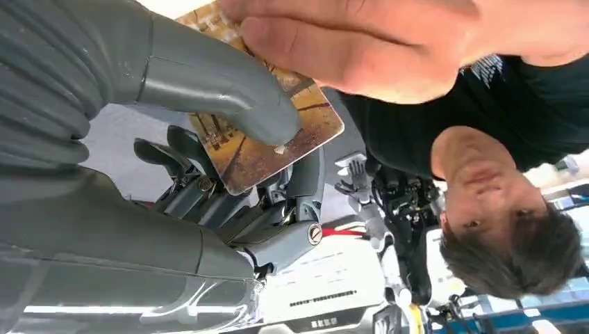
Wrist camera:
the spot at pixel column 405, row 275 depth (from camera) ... 1.499 meters
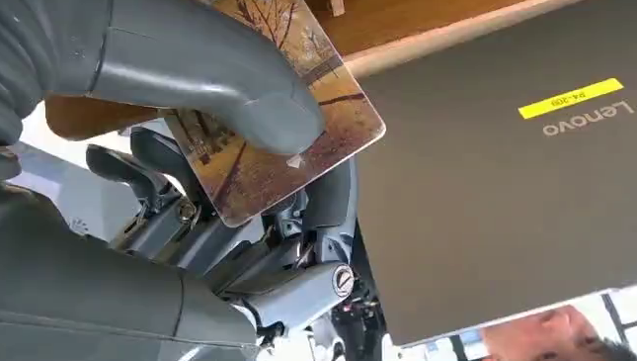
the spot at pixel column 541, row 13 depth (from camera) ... 0.426 meters
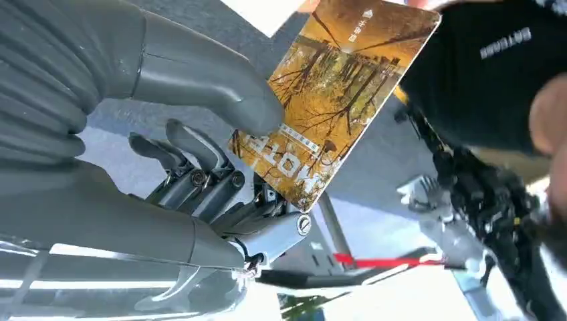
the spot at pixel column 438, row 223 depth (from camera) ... 1.352 meters
